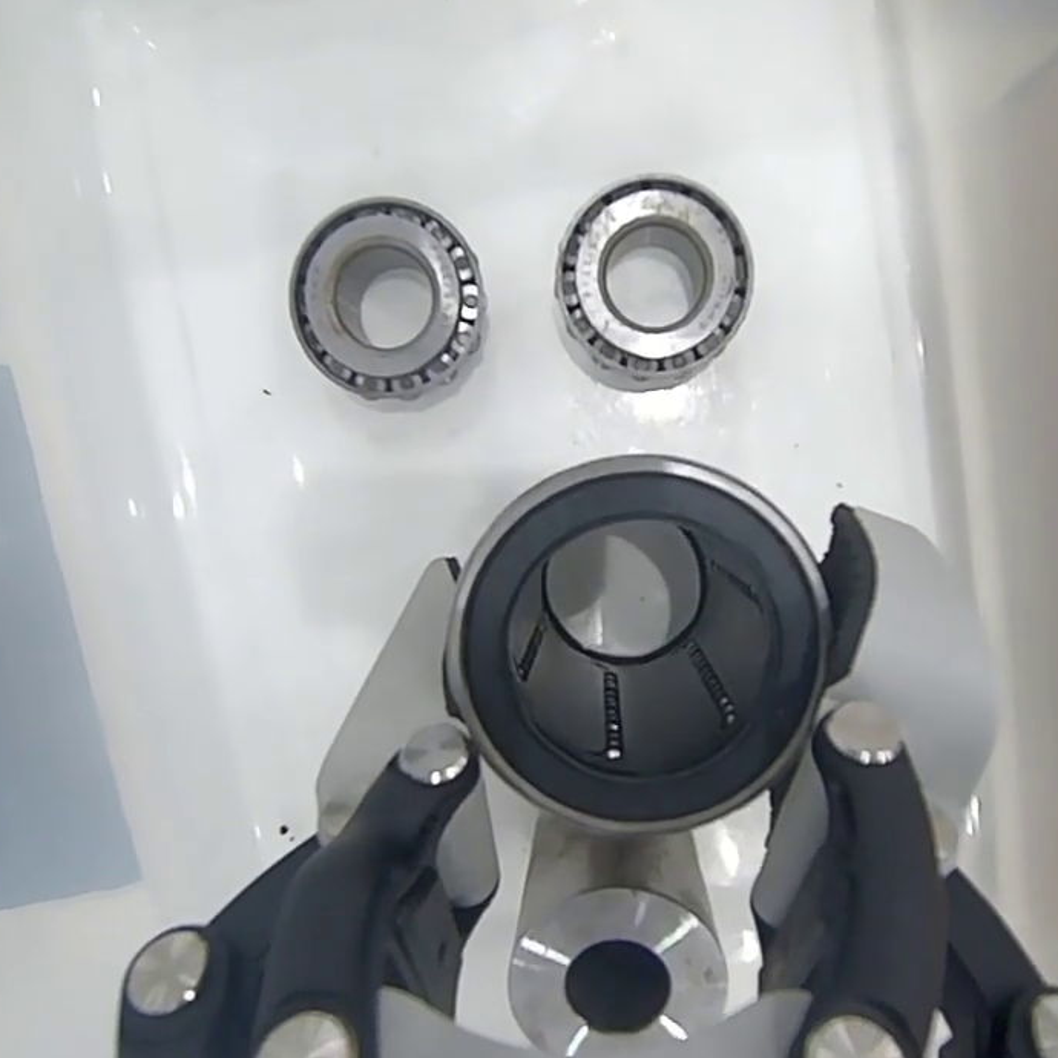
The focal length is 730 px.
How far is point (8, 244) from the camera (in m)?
0.153
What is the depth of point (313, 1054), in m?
0.057
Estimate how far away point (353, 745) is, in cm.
9.1
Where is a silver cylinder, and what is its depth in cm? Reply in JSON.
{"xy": [617, 968], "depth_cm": 12.2}
